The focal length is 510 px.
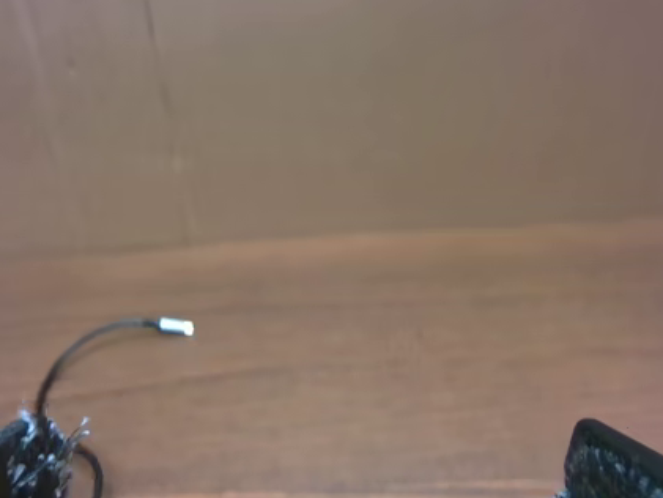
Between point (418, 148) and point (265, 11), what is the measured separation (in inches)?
8.89

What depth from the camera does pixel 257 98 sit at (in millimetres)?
578

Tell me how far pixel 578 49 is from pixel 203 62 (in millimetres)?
409

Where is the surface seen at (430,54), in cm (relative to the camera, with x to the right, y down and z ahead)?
(10.8, -21.1, 56.0)

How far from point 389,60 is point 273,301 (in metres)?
0.291

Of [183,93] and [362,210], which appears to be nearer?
[183,93]

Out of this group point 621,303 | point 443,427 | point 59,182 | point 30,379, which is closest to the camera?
point 443,427

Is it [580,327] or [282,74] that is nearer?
[580,327]

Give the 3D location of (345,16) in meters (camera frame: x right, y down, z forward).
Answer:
(0.015, -0.246, 0.544)

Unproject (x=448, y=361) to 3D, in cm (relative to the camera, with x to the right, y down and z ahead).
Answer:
(9.1, 8.8, 40.1)

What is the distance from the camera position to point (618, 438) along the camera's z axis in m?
0.084

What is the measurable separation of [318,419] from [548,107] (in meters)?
0.442

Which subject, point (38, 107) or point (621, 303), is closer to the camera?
point (621, 303)

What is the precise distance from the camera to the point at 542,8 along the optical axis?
0.542 meters

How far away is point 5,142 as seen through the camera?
1.955ft

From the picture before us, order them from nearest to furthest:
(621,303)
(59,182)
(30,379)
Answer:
(30,379) → (621,303) → (59,182)

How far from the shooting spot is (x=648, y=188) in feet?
2.045

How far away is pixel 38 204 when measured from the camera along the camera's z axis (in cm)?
62.7

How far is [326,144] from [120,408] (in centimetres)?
36.3

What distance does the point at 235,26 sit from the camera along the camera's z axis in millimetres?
547

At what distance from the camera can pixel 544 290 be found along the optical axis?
0.488m

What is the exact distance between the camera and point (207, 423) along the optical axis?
0.356 m

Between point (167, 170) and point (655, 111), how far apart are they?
0.569 meters
